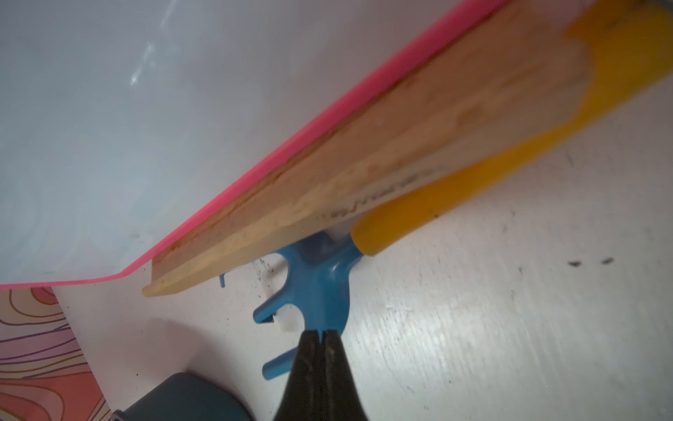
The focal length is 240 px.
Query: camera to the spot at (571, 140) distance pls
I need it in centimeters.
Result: 8.2 centimeters
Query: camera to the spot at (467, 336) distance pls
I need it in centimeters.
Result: 11.7 centimeters
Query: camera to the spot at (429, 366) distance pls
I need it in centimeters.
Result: 13.1 centimeters
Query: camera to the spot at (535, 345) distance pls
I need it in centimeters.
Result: 10.3 centimeters
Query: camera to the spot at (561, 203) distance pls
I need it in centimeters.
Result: 8.8 centimeters
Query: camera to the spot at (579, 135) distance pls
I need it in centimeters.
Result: 8.1 centimeters
